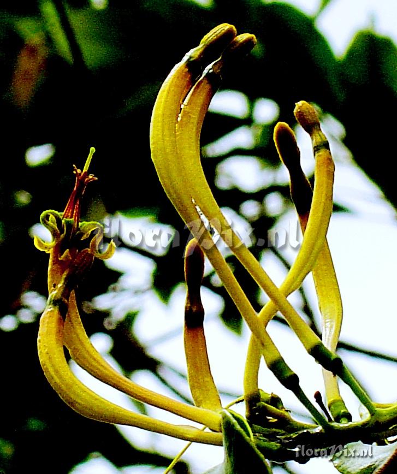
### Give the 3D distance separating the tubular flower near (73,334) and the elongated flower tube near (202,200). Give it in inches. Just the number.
0.9

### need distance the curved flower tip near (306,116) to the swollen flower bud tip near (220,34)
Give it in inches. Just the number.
0.6

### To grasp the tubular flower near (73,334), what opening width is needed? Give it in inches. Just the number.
0.2

